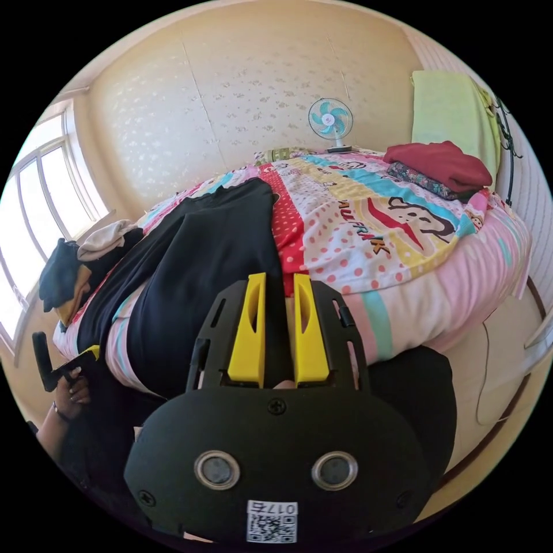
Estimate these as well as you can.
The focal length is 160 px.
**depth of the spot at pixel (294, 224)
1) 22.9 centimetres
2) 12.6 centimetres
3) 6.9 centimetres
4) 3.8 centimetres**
1)

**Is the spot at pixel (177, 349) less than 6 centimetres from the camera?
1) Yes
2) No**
2)

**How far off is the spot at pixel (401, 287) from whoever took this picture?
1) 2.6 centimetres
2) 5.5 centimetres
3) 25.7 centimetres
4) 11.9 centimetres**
4)

